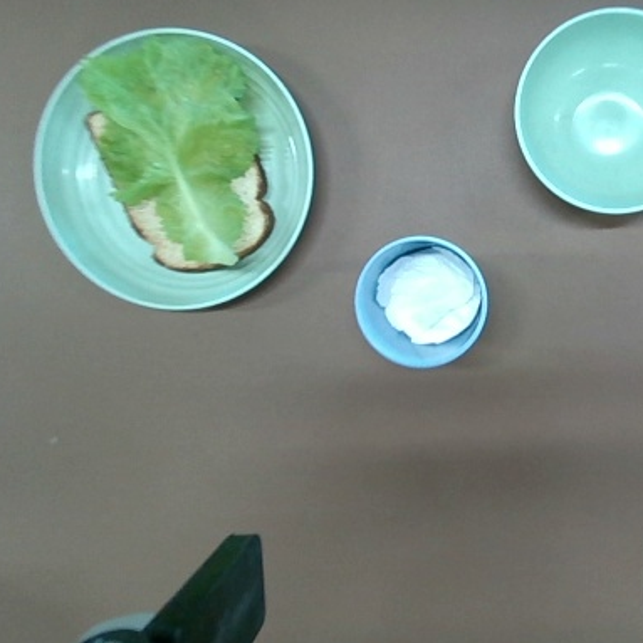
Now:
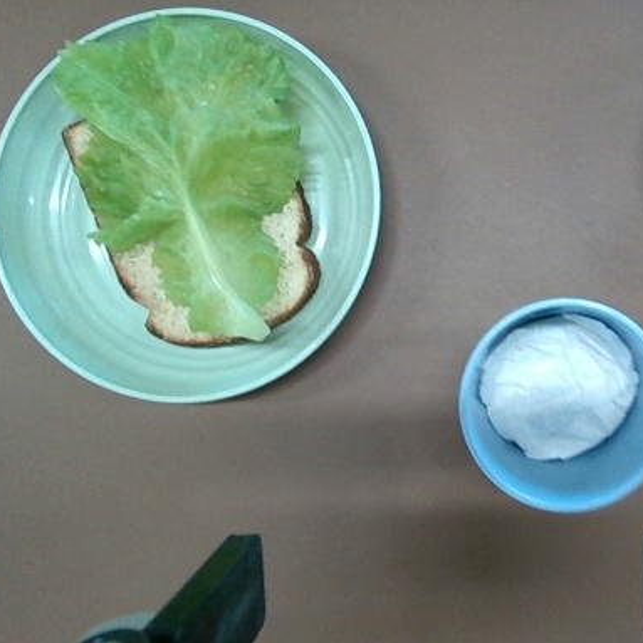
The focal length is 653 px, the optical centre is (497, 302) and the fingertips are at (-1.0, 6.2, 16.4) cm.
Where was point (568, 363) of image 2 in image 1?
[438, 280]
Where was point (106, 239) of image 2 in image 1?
[122, 196]
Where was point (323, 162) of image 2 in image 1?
[273, 138]
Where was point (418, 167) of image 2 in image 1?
[343, 141]
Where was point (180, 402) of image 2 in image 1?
[179, 309]
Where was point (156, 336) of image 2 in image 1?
[160, 264]
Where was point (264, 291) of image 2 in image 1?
[234, 232]
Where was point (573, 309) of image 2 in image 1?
[436, 244]
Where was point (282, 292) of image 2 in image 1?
[247, 233]
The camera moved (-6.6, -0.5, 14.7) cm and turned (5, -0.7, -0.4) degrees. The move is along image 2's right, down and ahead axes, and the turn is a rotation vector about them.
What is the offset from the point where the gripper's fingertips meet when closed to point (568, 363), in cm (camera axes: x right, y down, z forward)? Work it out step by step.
Same point in image 1: (438, 280)
Lens distortion: small
Corrected for the turn = (438, 280) rotated by (-5, 0.7, 0.4) degrees = (446, 337)
Parallax in x = 446 - 568 = -122 px
Pixels from centre = 446 - 497 = -51 px
Depth = (focal length * move right - pixels from centre * move ahead) / parallax = (653 * (-6.6) - (-51) * 14.7) / (-122) = (-4309.8 - (-749.7)) / (-122) = -3560.1 / (-122) = 29.2 cm
Right of the camera = (x - centre x) * depth / focal length = (568 - 497) * 29.2 / 653 = 3.2 cm
Down from the camera = (y - centre y) * depth / focal length = (363 - 302) * 29.2 / 653 = 2.7 cm
From the fingertips = (right, down, depth) - fingertips = (3.2, 2.7, 29.2) - (-1.0, 6.2, 16.4) = (4.2, -3.5, 12.8) cm
Between the fingers? no
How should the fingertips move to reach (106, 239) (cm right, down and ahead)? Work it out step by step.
Same point in image 1: (122, 196)
Lens distortion: small
Corrected for the turn = (122, 196) rotated by (-5, 0.7, 0.4) degrees = (137, 252)
Parallax in x = 137 - 106 = 31 px
Pixels from centre = 137 - 497 = -360 px
Depth = (focal length * move right - pixels from centre * move ahead) / parallax = (653 * (-6.6) - (-360) * 14.7) / 31 = (-4309.8 - (-5292)) / 31 = 982.2 / 31 = 31.7 cm
Right of the camera ≈ -19.2 cm
Down from the camera ≈ -3.1 cm
From the fingertips = (right, down, depth) - fingertips = (-19.2, -3.1, 31.7) - (-1.0, 6.2, 16.4) = (-18.2, -9.3, 15.3) cm
Between the fingers? no
